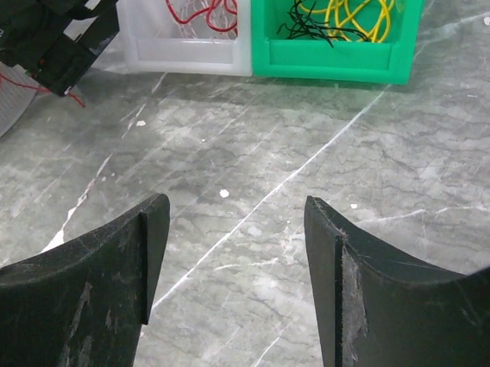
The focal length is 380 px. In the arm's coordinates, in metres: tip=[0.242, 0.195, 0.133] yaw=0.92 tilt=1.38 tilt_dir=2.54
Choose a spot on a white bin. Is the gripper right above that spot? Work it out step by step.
White bin: pixel (161, 52)
Where the gripper would land: (282, 272)
Gap right in the image ≈ -0.094 m
Gap up in the image ≈ 0.184 m
Image right, in the arm's axes = (cos(yaw), sin(yaw)) = (cos(0.92), sin(0.92)) = (0.606, 0.796)
Image up, in the arm's axes = (-sin(yaw), cos(yaw)) = (-0.796, 0.606)
Move = gap right * image right + gap up * image up = -0.094 * (0.606, 0.796) + 0.184 * (-0.796, 0.606) = (-0.203, 0.037) m
Goal = tip + move = (0.242, 0.195) + (-0.203, 0.037) = (0.039, 0.232) m
Distance to move = sqrt((-0.203)^2 + 0.037^2) = 0.206 m
Lined up (within 0.02 m)? 0.206 >= 0.02, so no
